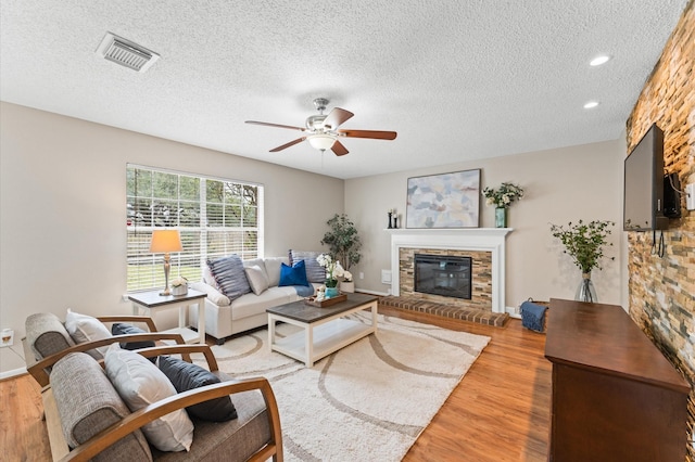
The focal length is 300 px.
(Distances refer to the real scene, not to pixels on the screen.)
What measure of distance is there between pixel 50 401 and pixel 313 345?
6.57ft

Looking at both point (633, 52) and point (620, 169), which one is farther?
point (620, 169)

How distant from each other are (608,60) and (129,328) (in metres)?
3.81

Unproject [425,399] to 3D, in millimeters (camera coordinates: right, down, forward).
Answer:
(602, 1309, 2289)

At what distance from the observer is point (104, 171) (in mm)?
3287

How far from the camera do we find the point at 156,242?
3166 mm

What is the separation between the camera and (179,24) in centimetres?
169

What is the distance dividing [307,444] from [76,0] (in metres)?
2.77

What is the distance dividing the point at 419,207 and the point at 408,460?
418cm

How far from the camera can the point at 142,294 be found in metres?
3.33

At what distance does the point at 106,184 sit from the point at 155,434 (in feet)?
10.4

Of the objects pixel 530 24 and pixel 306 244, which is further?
pixel 306 244

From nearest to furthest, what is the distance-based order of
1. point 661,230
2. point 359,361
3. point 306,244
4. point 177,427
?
point 177,427 < point 661,230 < point 359,361 < point 306,244

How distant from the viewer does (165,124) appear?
10.6ft

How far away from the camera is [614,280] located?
3.79 m

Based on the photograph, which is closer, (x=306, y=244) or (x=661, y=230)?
(x=661, y=230)

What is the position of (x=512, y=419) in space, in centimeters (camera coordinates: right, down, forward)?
(114, 131, 205)

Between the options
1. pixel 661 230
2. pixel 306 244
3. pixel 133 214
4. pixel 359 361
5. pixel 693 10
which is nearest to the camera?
pixel 693 10

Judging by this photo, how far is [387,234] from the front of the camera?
5973mm

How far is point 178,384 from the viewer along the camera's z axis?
1.41m

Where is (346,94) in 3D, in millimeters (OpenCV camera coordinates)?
(-5, -1174, 2543)

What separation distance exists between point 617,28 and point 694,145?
81 centimetres

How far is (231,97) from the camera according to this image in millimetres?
2582
